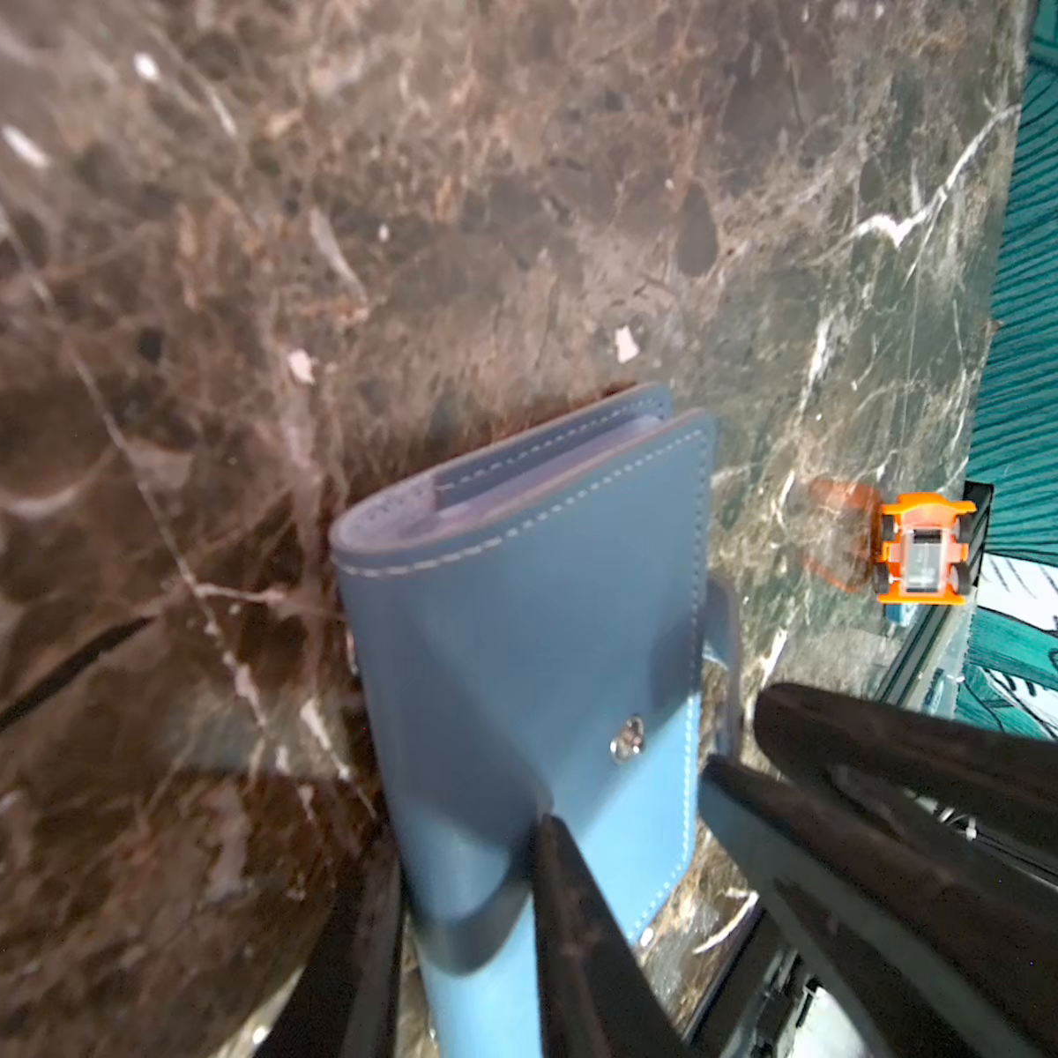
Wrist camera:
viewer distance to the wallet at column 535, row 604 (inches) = 3
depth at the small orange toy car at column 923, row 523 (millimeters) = 234
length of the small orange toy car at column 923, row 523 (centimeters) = 4
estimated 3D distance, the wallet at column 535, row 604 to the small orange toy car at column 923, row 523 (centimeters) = 23
